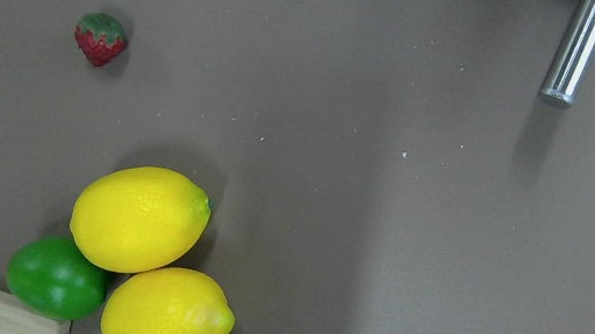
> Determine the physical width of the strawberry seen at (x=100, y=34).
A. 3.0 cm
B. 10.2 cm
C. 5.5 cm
A
